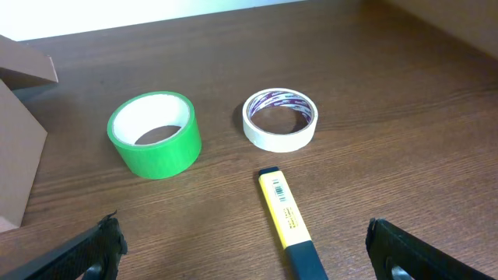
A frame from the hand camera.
Prompt: Fingertips to the white tape roll at (272, 97): how far (meters)? Answer in a sentence.
Response: The white tape roll at (272, 97) sits 0.261 m from the gripper's fingertips.

Prompt: Report the distance the green tape roll at (158, 109) lies ahead of the fingertips along the gripper's heading. Report lengths in meters. Answer in a sentence.
Response: The fingertips would draw even with the green tape roll at (158, 109) after a forward move of 0.215 m.

Prompt: With respect to the gripper, is the green tape roll at (158, 109) located on the left or on the right? Answer in a sentence.
Response: Relative to my fingers, the green tape roll at (158, 109) is on my left.

